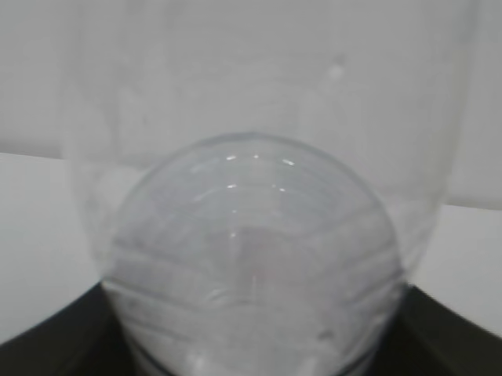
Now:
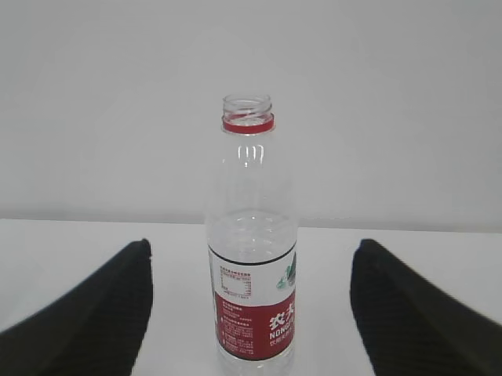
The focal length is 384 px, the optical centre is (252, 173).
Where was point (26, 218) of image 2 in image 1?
out of view
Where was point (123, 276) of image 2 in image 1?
on the gripper
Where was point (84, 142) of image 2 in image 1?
[33, 56]
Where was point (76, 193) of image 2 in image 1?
[26, 120]
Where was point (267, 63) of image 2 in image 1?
out of view
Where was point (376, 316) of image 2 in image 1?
on the gripper
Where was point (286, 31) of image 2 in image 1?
out of view
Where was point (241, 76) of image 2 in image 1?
out of view
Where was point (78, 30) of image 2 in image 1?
out of view
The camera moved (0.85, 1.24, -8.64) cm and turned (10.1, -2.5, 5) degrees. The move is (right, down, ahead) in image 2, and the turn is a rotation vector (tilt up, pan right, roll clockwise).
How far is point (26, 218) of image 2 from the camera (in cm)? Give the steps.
Match in image 1: out of view, so can't triangulate
Depth by eye ≈ 55.7 cm
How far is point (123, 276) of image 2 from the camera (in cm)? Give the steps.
Match in image 1: it moves with the camera, so can't triangulate
Depth by eye ≈ 9.6 cm
